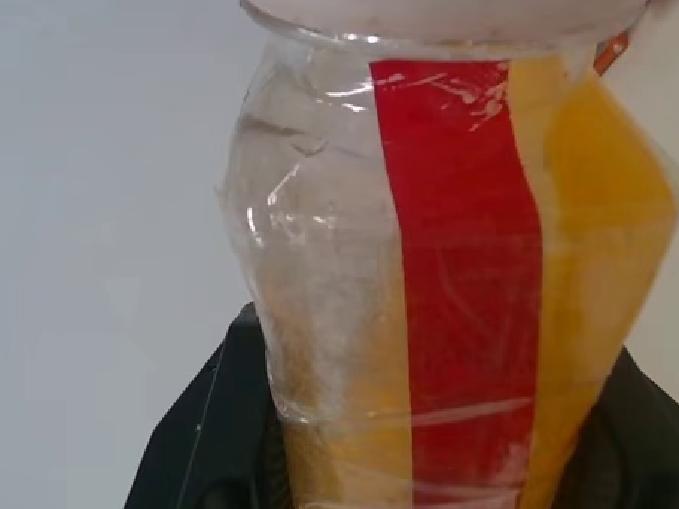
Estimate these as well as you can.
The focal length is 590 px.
**Give the depth of pixel 556,420 relative to the camera. Give it in centimeters. Round it.**
6 cm.

**How far does pixel 286,404 lie from the point of view of this shot?
A. 3 cm B. 7 cm**
B.

**Give an estimate of the distance between pixel 602,413 and pixel 286,404.
A. 3 cm B. 5 cm**
A.

